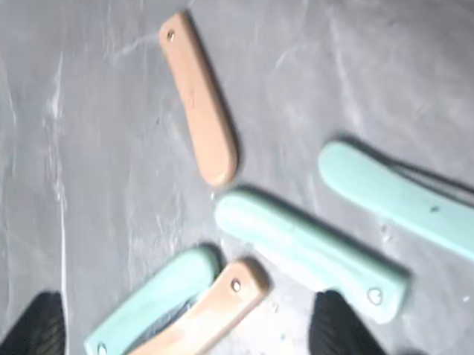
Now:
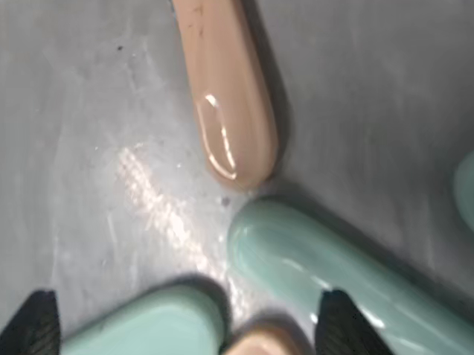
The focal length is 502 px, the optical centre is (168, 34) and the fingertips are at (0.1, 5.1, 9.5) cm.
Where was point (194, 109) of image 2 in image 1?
[194, 147]
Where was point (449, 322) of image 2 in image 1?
[325, 237]
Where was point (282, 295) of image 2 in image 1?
[245, 239]
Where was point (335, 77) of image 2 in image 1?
[262, 120]
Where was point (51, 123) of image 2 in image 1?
[124, 167]
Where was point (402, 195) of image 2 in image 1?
[300, 176]
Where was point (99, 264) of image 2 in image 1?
[153, 245]
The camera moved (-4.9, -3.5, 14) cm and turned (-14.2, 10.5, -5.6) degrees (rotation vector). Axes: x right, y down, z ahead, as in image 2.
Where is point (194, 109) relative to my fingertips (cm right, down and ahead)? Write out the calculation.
In image 1: (194, 147)
Lens distortion: small
With the camera's turn undone = (194, 147) rotated by (14.2, -10.5, 5.6) degrees = (97, 18)
Parallax in x = 97 - 194 = -97 px
Pixels from centre = 97 - 168 = -71 px
Depth = (focal length * move right - pixels from centre * move ahead) / parallax = (502 * (-4.9) - (-71) * 14) / (-97) = (-2459.8 - (-994)) / (-97) = -1465.8 / (-97) = 15.1 cm
Right of the camera ~ 0.8 cm
Down from the camera ~ 2.1 cm
From the fingertips = (right, down, depth) - fingertips = (0.8, 2.1, 15.1) - (0.1, 5.1, 9.5) = (0.7, -3.0, 5.6) cm
Between the fingers? no
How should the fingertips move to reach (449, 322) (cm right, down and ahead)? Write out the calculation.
In image 1: (325, 237)
Lens distortion: small
With the camera's turn undone = (325, 237) rotated by (14.2, -10.5, 5.6) degrees = (209, 107)
Parallax in x = 209 - 449 = -240 px
Pixels from centre = 209 - 168 = 41 px
Depth = (focal length * move right - pixels from centre * move ahead) / parallax = (502 * (-4.9) - 41 * 14) / (-240) = (-2459.8 - 574) / (-240) = -3033.8 / (-240) = 12.6 cm
Right of the camera ~ 7.1 cm
Down from the camera ~ 6.8 cm
From the fingertips = (right, down, depth) - fingertips = (7.1, 6.8, 12.6) - (0.1, 5.1, 9.5) = (7.0, 1.7, 3.1) cm
Between the fingers? no
